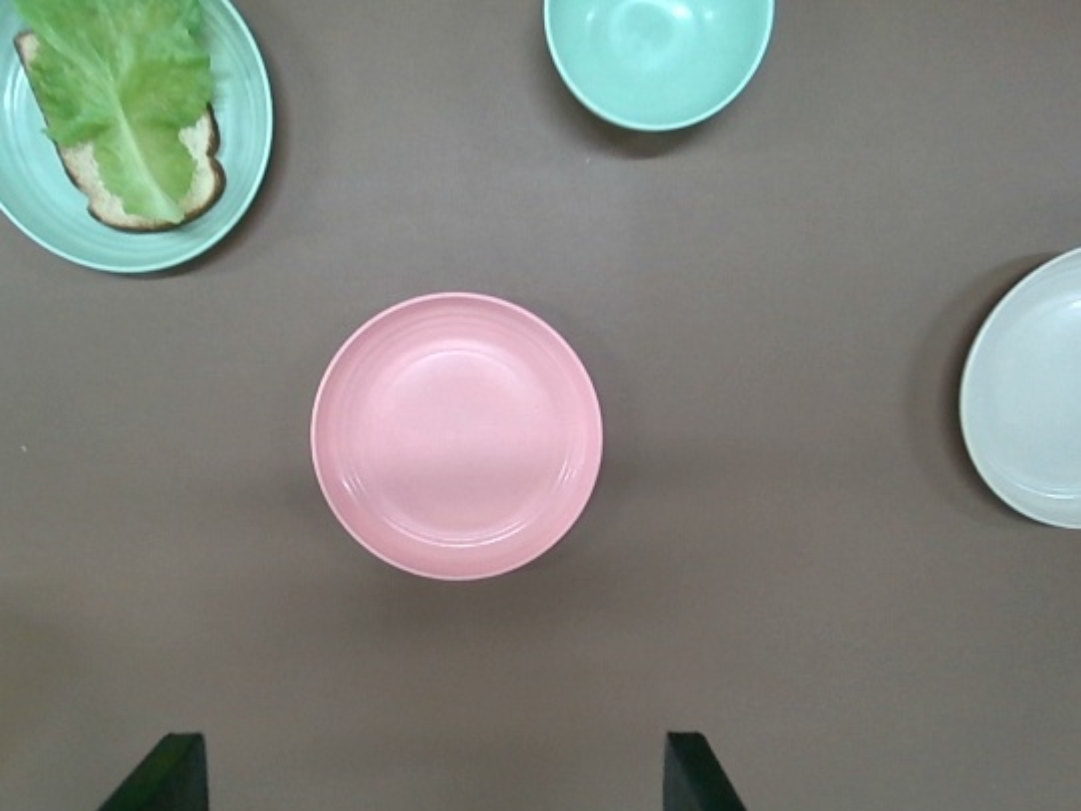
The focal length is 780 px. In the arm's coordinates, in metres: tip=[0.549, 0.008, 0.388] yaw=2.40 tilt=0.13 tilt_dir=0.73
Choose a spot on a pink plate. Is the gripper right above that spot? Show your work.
Pink plate: at (455, 419)
Spot straight below the gripper: (479, 426)
Error right in the image ≈ -0.016 m
Error up in the image ≈ 0.006 m
Image right, in the arm's axes = (cos(yaw), sin(yaw)) = (cos(2.40), sin(2.40)) = (-0.737, 0.675)
Image up, in the arm's axes = (-sin(yaw), cos(yaw)) = (-0.675, -0.737)
Move = error right · image right + error up · image up = -0.016 · (-0.737, 0.675) + 0.006 · (-0.675, -0.737) = (0.008, -0.015) m
Goal = tip + move = (0.549, 0.008) + (0.008, -0.015) = (0.557, -0.007) m
Distance to move = √(0.008² + (-0.015)²) = 0.017 m
Lined up (within 0.02 m)? 0.017 < 0.02, so yes
